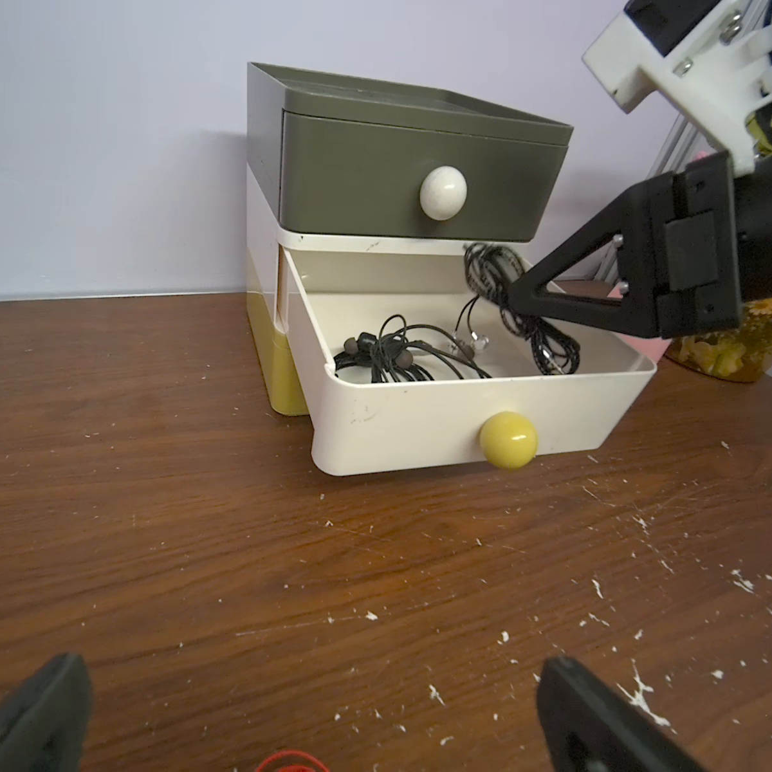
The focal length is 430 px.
Laterally, the cream drawer at [406, 415] lies away from the gripper tips by 4 cm right.
Seen from the camera, the cream drawer at [406, 415] lies at a depth of 22 cm.
